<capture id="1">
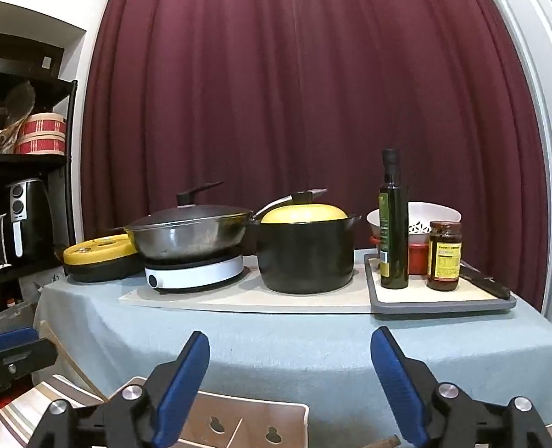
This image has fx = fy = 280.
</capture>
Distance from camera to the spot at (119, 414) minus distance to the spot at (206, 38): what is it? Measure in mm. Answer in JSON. {"estimate_mm": -908}
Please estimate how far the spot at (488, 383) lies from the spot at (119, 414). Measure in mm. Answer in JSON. {"estimate_mm": 487}
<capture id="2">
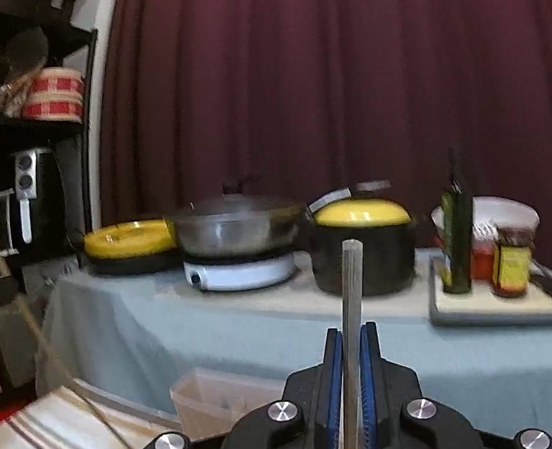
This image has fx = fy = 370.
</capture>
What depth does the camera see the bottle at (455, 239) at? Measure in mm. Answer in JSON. {"estimate_mm": 576}
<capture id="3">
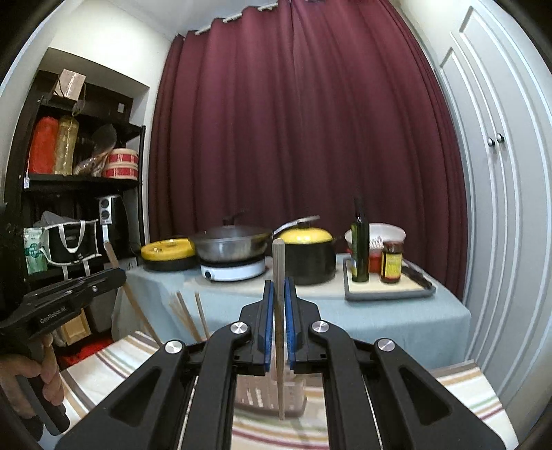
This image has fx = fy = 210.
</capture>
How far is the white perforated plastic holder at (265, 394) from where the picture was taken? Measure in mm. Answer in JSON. {"estimate_mm": 285}
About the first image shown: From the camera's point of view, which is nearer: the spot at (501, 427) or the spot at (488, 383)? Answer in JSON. {"estimate": "spot at (501, 427)"}
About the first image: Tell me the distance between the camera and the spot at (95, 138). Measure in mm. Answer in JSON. {"estimate_mm": 1025}
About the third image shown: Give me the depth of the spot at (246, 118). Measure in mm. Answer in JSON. {"estimate_mm": 1052}
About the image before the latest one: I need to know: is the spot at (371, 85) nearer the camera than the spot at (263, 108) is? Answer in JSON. {"estimate": true}
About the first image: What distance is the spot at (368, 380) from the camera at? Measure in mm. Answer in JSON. {"estimate_mm": 351}
